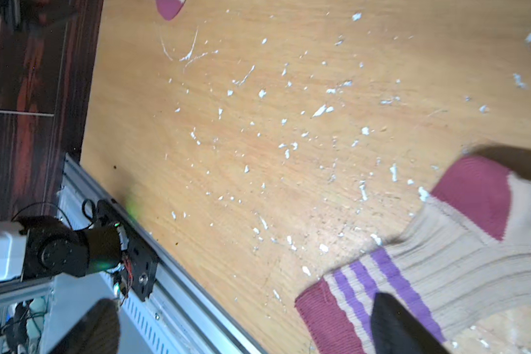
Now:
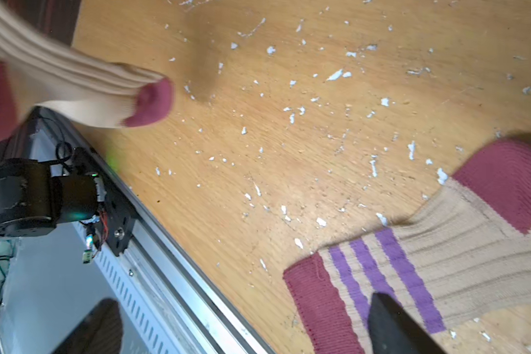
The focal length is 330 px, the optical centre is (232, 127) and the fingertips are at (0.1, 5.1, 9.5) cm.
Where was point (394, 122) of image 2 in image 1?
[376, 149]
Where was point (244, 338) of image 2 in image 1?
out of view
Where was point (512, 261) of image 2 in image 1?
[493, 268]
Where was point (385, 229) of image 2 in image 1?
[380, 249]
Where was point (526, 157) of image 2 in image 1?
[488, 170]
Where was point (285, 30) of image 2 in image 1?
[272, 75]
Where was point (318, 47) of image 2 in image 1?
[302, 87]
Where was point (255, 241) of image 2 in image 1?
[267, 272]
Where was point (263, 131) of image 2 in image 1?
[263, 168]
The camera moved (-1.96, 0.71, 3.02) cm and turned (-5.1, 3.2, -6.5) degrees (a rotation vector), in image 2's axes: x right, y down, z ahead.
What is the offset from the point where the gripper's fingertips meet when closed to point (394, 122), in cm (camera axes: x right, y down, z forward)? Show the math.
In image 1: (376, 149)
Lens distortion: small
Without the rotation = (376, 149) rotated by (5.1, -3.2, 6.5) degrees = (352, 134)
Shift in x = 352 − 394 = -42 px
Pixels from centre = 352 − 232 = 120 px
Depth = (focal length × move right − pixels from centre × move ahead) ÷ shift = (330 × (-1.96) − 120 × 3.02) ÷ (-42) = (-646.8 − 362.4) ÷ (-42) = -1009.2 ÷ (-42) = 24.0 cm
Right of the camera = (x − centre x) × depth ÷ focal length = (394 − 232) × 24.0 ÷ 330 = 11.8 cm
Down from the camera = (y − centre y) × depth ÷ focal length = (122 − 127) × 24.0 ÷ 330 = -0.4 cm
From the fingertips = (right, down, depth) − fingertips = (11.8, -0.4, 24.0) − (0.1, 5.1, 9.5) = (11.7, -5.5, 14.5) cm
Between the fingers? no
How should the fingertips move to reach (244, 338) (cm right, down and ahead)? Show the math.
In image 1: out of view, so can't triangulate
Depth by eye ≈ 31.2 cm
Right of the camera ≈ 1.1 cm
Down from the camera ≈ 18.6 cm
From the fingertips = (right, down, depth) − fingertips = (1.1, 18.6, 31.2) − (0.1, 5.1, 9.5) = (1.0, 13.5, 21.7) cm
Between the fingers? no
